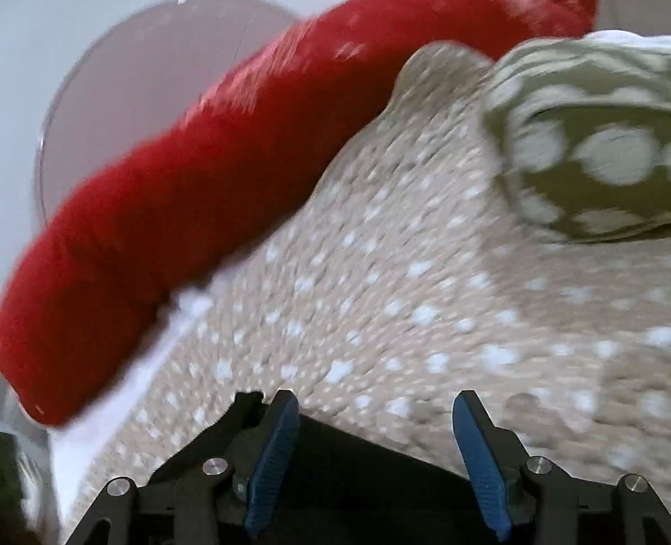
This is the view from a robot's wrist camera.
Query: Need the closer of point (197, 316) and point (613, 139) to the camera.
Result: Point (613, 139)
Query: Looking at this photo, is point (321, 62) farther from the camera than point (568, 371)? Reply YES or NO.
Result: YES
Query: Checking: how far is point (110, 273) from my camera right now, in cm?
Result: About 30.2 cm
Query: Which has the lower depth value, point (347, 133) or point (596, 273)?
Result: Point (596, 273)
Query: I want to know how far point (197, 316) is from point (596, 273). I need it in cm.
Result: About 33.5 cm
Query: Please estimate how far point (613, 139) lies from point (568, 371). I need it in cm.
Result: About 12.3 cm
Query: Not the pixel distance, the real one: how far is point (347, 133) from point (321, 62), in cm?
Result: About 8.9 cm
